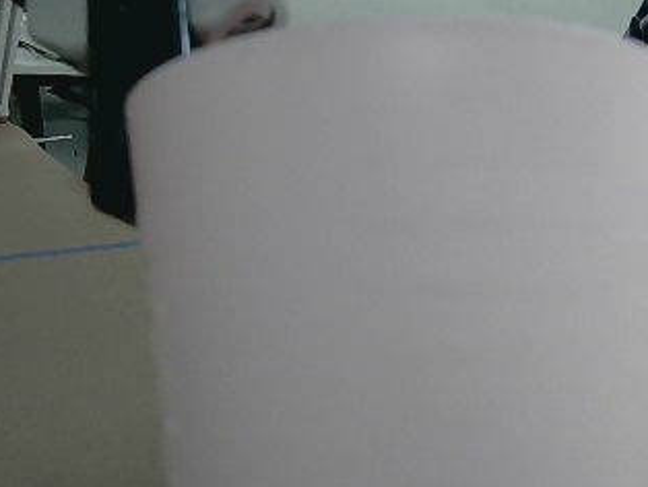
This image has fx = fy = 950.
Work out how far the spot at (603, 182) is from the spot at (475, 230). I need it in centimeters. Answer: 1.8cm
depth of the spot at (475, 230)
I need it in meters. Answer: 0.103m
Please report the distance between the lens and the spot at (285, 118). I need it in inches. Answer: 4.1in
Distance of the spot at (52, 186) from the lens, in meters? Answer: 1.139m
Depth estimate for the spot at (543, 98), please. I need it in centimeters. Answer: 10.5cm
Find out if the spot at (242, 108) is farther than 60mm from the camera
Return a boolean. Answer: true
